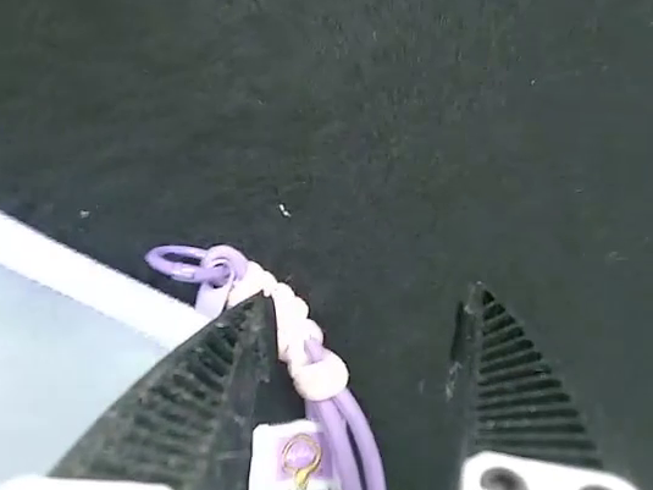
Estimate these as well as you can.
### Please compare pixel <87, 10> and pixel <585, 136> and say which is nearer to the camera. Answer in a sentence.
The closer one is pixel <87, 10>.

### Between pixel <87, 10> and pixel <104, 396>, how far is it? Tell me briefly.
Around 12.0cm, point to point.

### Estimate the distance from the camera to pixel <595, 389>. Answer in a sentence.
That's 21.2cm.

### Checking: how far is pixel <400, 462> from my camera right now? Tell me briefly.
Roughly 18.8cm from the viewpoint.

